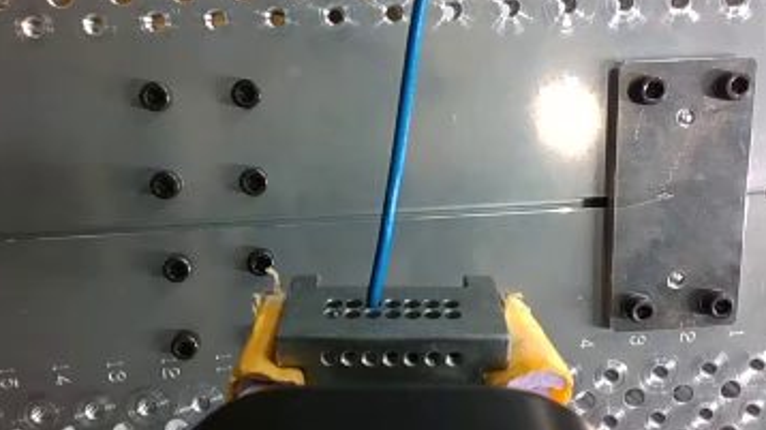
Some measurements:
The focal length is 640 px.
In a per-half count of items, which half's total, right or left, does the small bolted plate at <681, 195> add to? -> right
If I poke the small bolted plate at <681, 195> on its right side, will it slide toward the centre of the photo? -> yes
